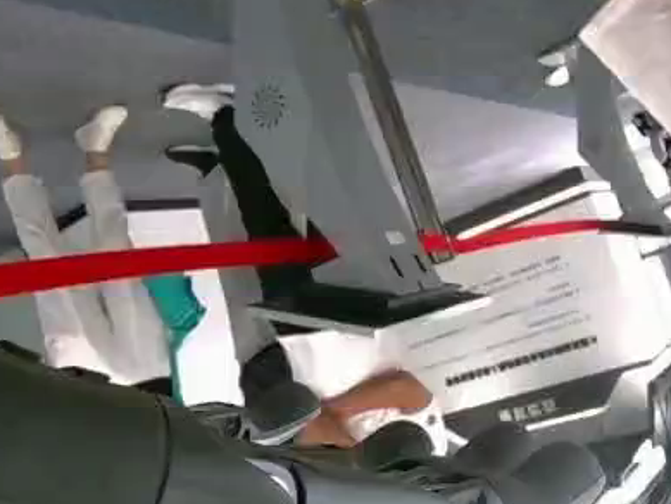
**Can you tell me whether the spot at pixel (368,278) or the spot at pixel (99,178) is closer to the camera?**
spot at pixel (368,278)

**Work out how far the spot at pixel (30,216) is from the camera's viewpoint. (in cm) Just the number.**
256

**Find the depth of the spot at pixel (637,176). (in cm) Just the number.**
341

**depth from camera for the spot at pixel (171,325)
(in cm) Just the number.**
253

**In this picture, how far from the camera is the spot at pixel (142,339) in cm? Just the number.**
241

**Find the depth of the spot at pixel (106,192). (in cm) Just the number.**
266

